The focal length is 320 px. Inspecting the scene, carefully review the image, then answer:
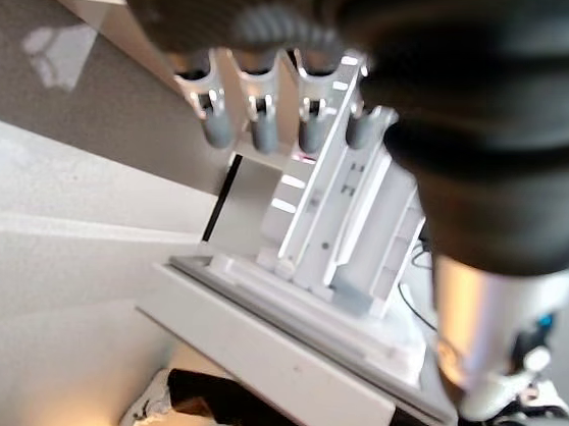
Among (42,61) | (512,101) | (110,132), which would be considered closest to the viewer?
(512,101)

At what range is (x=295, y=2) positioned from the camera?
0.067 m

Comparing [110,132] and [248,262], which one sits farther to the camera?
[110,132]

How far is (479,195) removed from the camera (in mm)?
60

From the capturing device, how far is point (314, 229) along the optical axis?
0.335 meters

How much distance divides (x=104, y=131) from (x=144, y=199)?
18.5cm

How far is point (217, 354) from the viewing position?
258mm

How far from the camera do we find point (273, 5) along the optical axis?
69 millimetres

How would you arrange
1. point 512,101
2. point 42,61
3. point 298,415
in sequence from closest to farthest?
point 512,101 → point 298,415 → point 42,61

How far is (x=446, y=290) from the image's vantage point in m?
0.085

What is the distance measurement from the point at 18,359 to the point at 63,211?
33.1 cm

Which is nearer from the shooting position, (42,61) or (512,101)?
(512,101)

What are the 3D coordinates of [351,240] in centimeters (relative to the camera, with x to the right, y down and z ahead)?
(6.7, 2.8, 31.4)

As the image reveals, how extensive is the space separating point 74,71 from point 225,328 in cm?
58.7

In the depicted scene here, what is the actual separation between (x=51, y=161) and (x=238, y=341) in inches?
22.34

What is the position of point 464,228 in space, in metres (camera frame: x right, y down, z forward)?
(0.039, 0.004, 0.067)

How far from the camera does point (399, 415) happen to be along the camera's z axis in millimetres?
200

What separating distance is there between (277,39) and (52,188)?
0.707 metres

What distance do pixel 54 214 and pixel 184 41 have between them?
0.709 m

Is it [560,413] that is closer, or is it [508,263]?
[508,263]

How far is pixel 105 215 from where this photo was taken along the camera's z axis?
742 millimetres

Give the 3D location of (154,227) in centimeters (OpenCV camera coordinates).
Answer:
(-34.3, 4.2, 86.5)

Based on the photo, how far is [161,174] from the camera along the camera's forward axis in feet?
2.740
